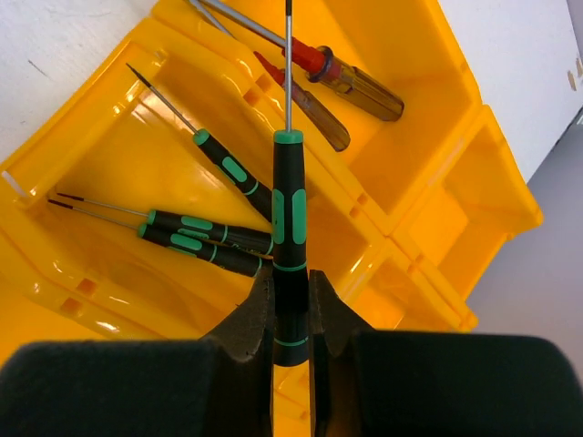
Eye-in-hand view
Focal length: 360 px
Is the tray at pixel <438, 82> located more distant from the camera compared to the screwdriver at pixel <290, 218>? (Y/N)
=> Y
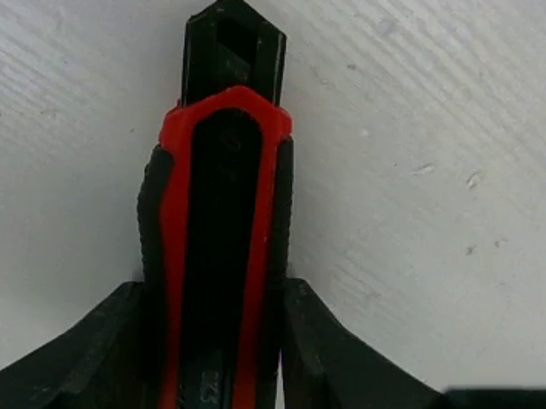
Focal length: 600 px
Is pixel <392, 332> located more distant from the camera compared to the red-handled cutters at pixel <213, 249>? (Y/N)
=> Y
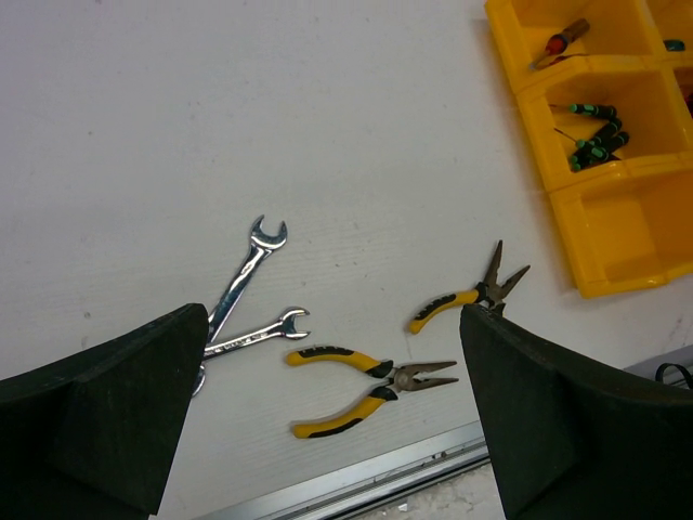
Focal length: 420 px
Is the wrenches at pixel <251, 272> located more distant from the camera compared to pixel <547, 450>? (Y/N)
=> Y
